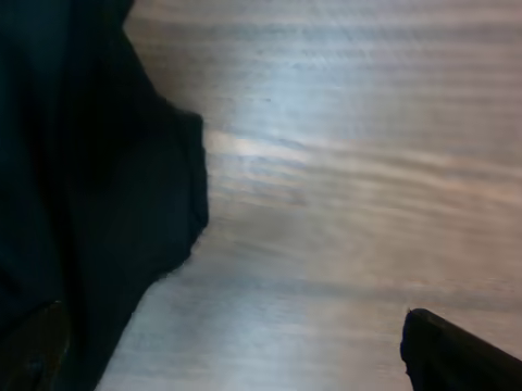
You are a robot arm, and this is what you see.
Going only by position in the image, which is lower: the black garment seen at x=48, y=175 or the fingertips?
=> The fingertips
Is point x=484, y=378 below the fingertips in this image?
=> Yes
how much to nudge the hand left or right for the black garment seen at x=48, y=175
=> Left by 0.079 m
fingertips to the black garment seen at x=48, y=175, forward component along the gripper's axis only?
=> 0.066 m
